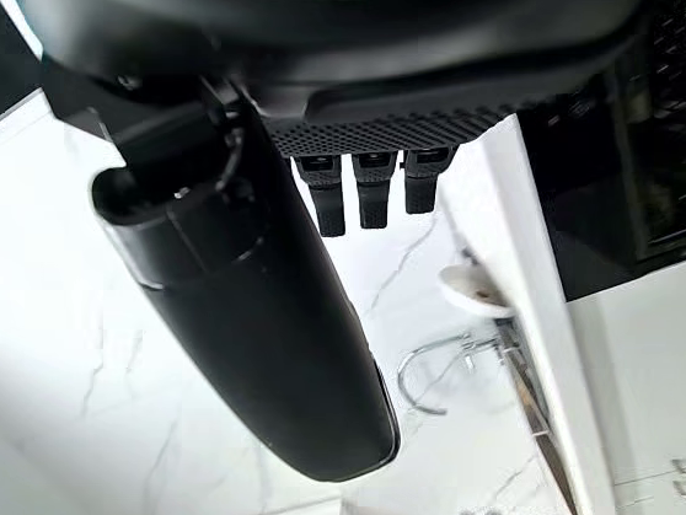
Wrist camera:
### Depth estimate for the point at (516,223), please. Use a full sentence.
The estimated depth of the point at (516,223) from the camera is 45.1 cm.

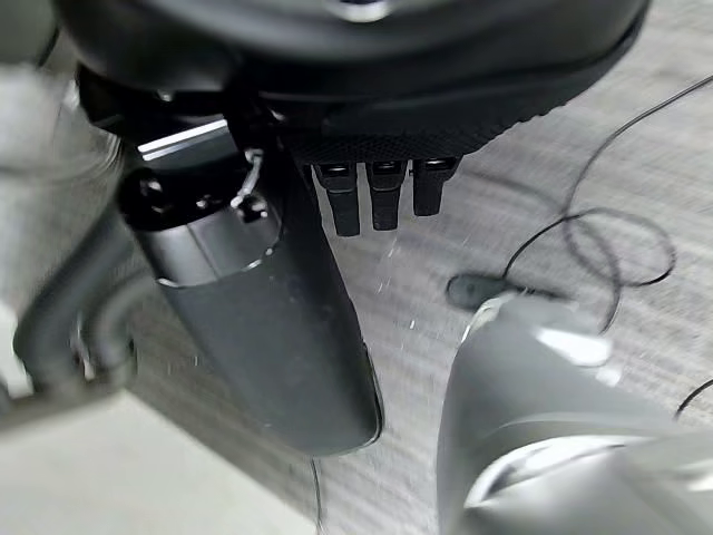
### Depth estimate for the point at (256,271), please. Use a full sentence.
The estimated depth of the point at (256,271) from the camera is 6.5 cm.

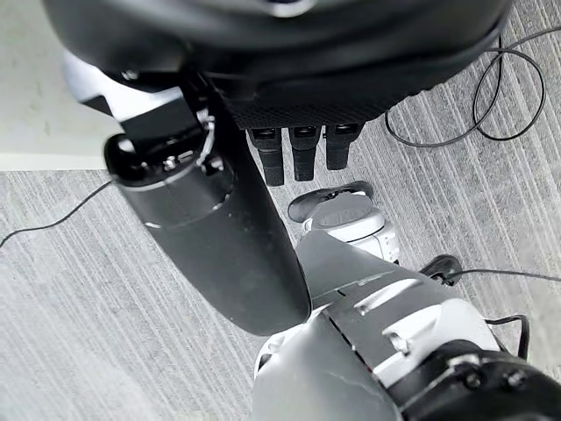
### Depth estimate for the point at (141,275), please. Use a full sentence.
The estimated depth of the point at (141,275) from the camera is 78.2 cm.

